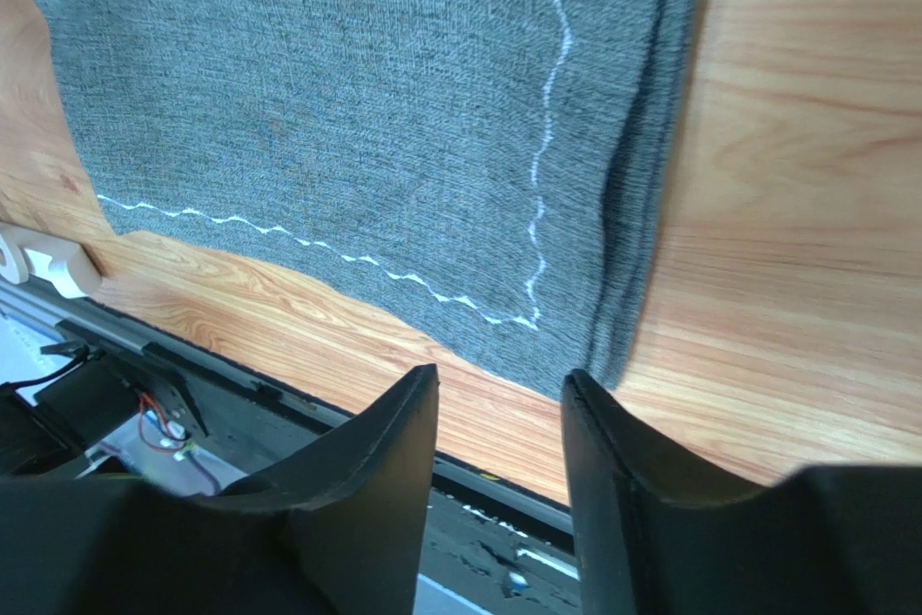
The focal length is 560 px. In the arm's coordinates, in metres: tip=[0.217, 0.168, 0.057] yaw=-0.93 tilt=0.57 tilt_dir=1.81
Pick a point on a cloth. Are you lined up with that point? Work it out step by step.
Cloth: pixel (407, 146)
Where the gripper would land: (569, 290)
Gap right in the picture ≈ -0.061 m
Gap up in the picture ≈ 0.035 m
Picture right, in the arm's axes = (cos(yaw), sin(yaw)) = (cos(-0.93), sin(-0.93)) = (0.598, -0.802)
Picture up, in the arm's axes = (-sin(yaw), cos(yaw)) = (0.802, 0.598)
Move = gap right * picture right + gap up * picture up = -0.061 * (0.598, -0.802) + 0.035 * (0.802, 0.598) = (-0.008, 0.070) m
New position = tip + move = (0.217, 0.168) + (-0.008, 0.070) = (0.209, 0.238) m
Length of the move = sqrt((-0.008)^2 + 0.070^2) = 0.070 m
Lined up (within 0.02 m)? 0.070 >= 0.02, so no
